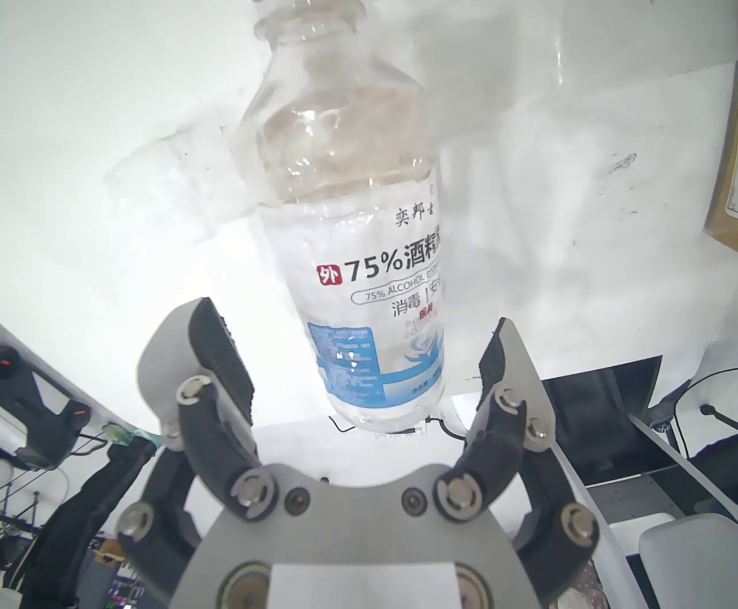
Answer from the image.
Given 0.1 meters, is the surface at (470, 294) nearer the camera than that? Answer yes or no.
no
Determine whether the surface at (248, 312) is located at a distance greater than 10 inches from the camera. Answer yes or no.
no
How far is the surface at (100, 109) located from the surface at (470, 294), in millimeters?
209 millimeters
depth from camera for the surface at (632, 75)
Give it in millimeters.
95 millimeters
